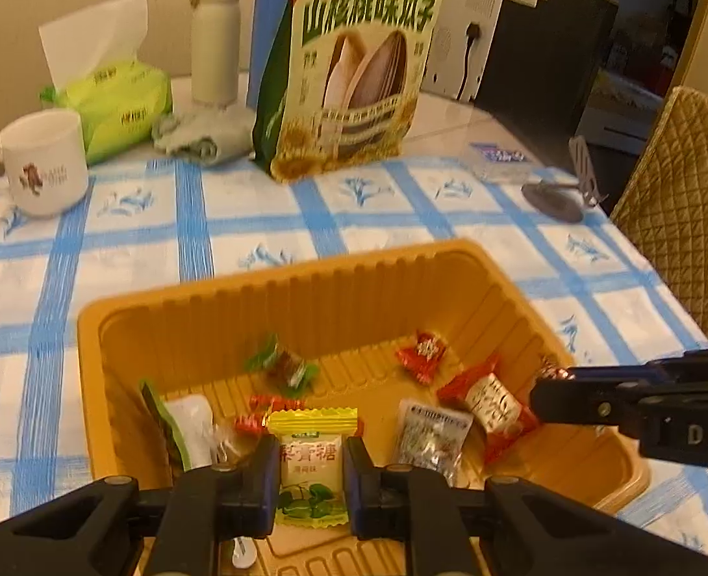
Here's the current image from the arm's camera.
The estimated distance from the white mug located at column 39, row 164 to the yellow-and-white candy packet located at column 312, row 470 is 37.9 cm.
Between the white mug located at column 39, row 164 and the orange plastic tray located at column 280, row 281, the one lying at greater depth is the white mug.
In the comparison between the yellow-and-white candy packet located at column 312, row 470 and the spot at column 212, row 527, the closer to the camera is the spot at column 212, row 527.
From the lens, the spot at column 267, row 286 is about 28.6 cm away.
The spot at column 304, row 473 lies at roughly 14.1 cm from the camera.
